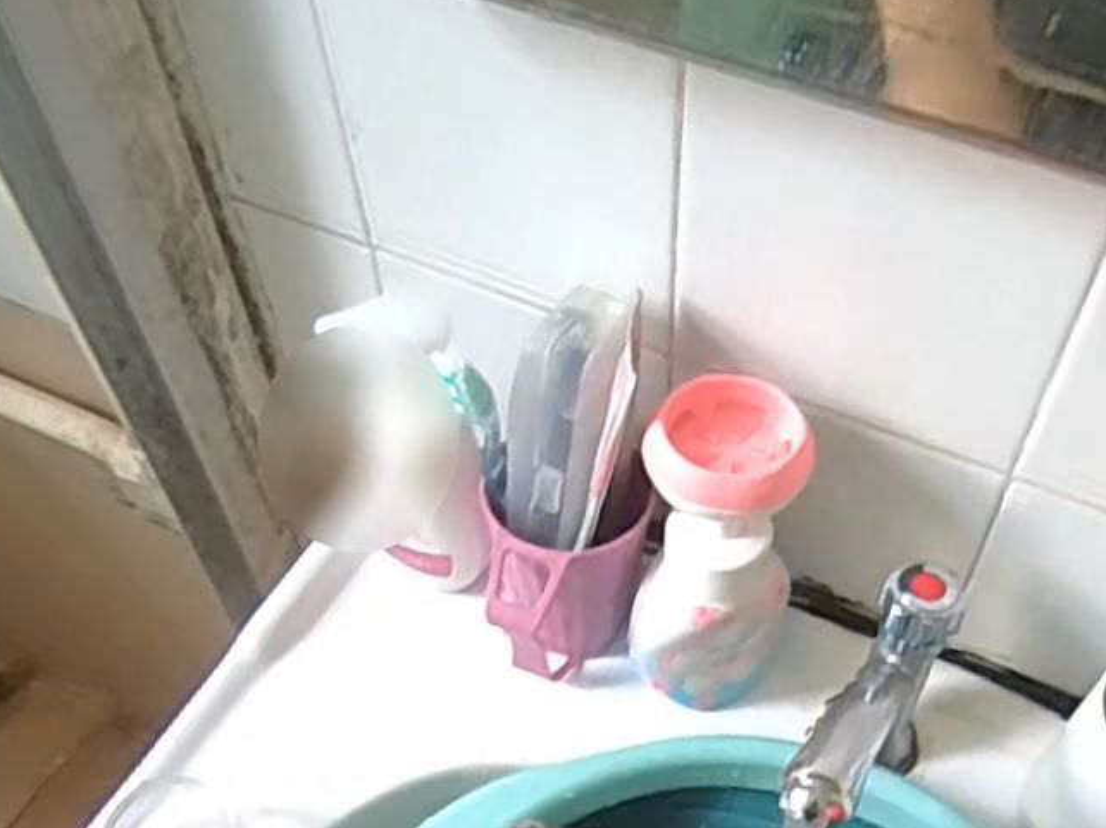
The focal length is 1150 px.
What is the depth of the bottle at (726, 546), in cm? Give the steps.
Opposite edges: (743, 374), (680, 705)
Actual size ≈ 14.6 cm
Apparent size = √((743 − 680)² + (705 − 374)²) = 337 px
Distance = focal length × actual size / apparent size = 1150 × 14.6 / 337 = 49.8 cm
